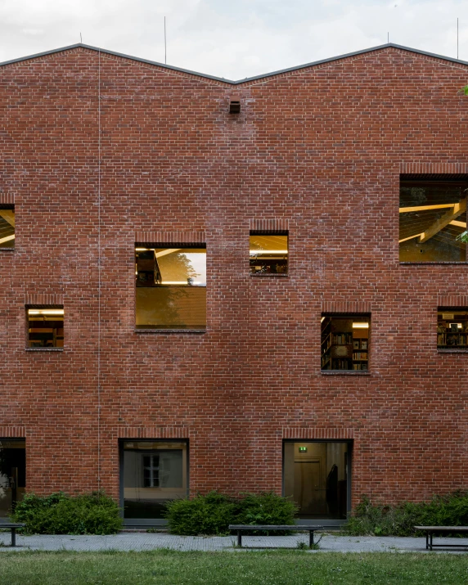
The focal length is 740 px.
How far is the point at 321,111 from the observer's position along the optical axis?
59.6 feet

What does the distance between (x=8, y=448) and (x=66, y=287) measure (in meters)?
4.09

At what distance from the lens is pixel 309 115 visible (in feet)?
59.5

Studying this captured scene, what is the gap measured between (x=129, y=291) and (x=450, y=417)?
8.24 meters

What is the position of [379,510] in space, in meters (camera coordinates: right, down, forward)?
(3.40, 5.09, 17.31)

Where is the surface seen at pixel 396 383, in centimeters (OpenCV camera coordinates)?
(389, 217, 1772)

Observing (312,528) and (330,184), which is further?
(330,184)

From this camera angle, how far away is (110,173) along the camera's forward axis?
18.0m

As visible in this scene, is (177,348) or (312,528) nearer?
(312,528)

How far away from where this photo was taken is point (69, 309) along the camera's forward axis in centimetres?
1784

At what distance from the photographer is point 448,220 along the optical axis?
18281mm

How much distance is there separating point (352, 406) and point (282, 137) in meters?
6.72

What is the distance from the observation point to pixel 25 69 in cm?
1816

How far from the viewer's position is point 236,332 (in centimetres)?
1780

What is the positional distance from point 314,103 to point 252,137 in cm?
174

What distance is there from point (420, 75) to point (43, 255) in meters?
10.2

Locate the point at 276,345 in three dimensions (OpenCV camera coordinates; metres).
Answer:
(1.03, 1.28, 17.78)

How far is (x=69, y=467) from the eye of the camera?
17.5 meters

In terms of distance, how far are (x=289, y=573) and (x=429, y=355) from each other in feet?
24.5

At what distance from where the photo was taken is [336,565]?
42.3ft
